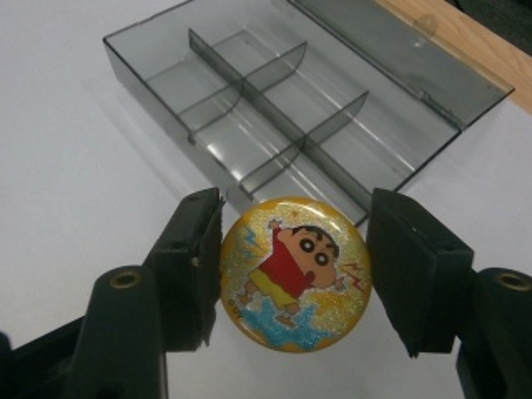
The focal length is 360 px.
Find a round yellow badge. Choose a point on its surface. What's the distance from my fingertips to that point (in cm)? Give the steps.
Where the fingertips would meet: pixel (287, 220), depth ≈ 11.2 cm
Round yellow badge: pixel (295, 258), depth ≈ 8.6 cm
Forward = object depth - fingertip depth = 8.6 - 11.2 = -2.6 cm
Right of the fingertips ≈ 0.0 cm
Down from the fingertips ≈ 0.8 cm
Total distance = sqrt(forward^2 + right^2 + down^2) = sqrt((-2.6)^2 + 0.0^2 + 0.8^2) = 2.7 cm
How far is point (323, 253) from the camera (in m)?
0.09
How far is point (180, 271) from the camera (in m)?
0.07
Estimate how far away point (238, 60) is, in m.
0.28
